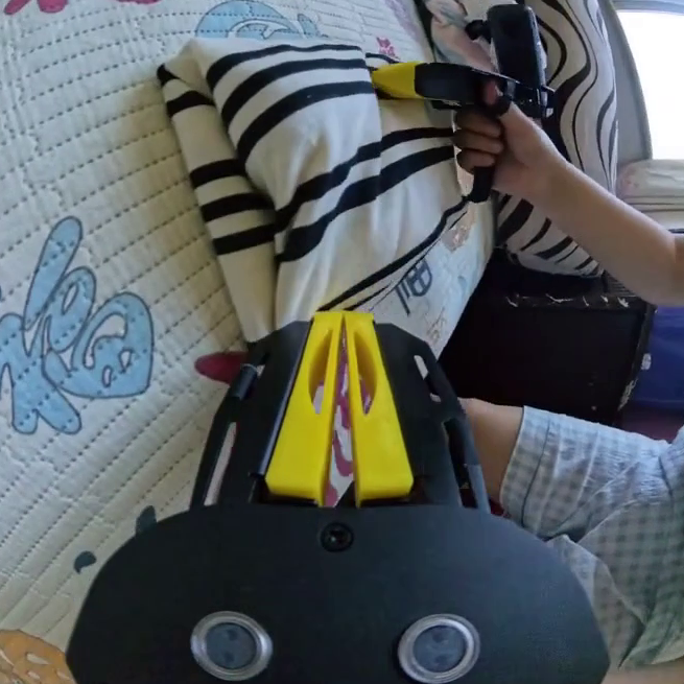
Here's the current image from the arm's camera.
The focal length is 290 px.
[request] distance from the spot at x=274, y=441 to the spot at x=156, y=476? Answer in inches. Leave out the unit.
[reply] 4.3
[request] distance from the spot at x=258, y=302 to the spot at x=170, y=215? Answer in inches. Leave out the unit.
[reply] 2.5
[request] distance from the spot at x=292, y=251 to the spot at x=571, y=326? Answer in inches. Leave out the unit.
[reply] 31.1
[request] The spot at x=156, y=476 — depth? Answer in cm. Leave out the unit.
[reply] 13.0
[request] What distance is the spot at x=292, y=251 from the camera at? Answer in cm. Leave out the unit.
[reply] 13.3
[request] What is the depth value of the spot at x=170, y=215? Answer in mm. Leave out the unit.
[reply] 122
